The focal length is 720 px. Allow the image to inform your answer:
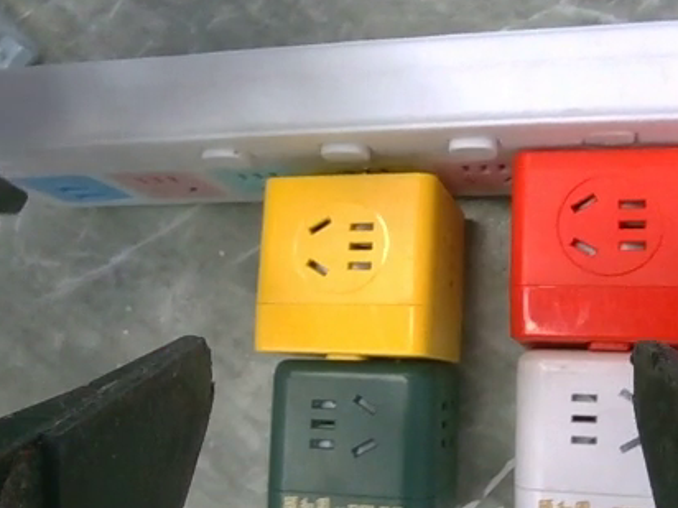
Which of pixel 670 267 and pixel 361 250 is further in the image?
pixel 361 250

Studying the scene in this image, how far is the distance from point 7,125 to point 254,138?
9.0 centimetres

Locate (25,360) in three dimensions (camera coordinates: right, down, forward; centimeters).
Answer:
(-14.1, 4.9, 34.8)

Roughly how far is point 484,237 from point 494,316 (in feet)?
0.104

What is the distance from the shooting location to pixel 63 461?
9.8 centimetres

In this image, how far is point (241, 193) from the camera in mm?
295

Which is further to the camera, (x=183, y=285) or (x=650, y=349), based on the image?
(x=183, y=285)

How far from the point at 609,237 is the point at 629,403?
51mm

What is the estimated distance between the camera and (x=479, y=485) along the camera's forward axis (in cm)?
27.3

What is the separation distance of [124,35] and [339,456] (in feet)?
0.731

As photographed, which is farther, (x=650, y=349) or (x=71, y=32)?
(x=71, y=32)

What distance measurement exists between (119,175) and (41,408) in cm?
18.1

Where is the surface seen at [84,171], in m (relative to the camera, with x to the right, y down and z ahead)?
(-0.090, -0.029, 0.273)

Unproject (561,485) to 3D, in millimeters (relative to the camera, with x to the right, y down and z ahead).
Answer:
(68, 70, 208)

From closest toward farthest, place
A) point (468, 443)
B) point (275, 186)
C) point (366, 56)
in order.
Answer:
point (366, 56) → point (275, 186) → point (468, 443)

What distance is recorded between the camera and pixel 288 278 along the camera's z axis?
0.236 m

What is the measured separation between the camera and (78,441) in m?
0.102

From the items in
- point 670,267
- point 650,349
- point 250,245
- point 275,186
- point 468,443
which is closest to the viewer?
point 650,349

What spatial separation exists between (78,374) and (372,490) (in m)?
0.169

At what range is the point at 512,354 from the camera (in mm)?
273

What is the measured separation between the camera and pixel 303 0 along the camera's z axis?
0.316m

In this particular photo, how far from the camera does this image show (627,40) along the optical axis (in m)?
0.194

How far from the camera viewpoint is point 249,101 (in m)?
0.230
